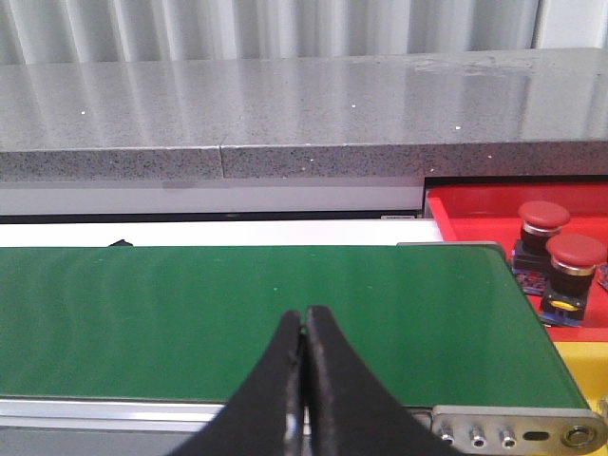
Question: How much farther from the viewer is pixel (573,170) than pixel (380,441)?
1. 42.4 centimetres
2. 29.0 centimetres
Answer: 1

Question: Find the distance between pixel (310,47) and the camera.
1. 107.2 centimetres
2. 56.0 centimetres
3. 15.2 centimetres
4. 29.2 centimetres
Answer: 1

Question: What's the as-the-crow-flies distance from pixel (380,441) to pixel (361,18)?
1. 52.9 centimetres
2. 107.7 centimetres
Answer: 2

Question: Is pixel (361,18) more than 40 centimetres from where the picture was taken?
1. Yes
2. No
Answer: 1

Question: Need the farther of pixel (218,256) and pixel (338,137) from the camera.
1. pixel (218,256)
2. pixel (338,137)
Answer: 2

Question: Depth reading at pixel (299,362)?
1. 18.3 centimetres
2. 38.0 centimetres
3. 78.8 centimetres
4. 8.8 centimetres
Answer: 4

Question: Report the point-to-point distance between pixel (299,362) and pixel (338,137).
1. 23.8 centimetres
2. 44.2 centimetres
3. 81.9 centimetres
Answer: 2

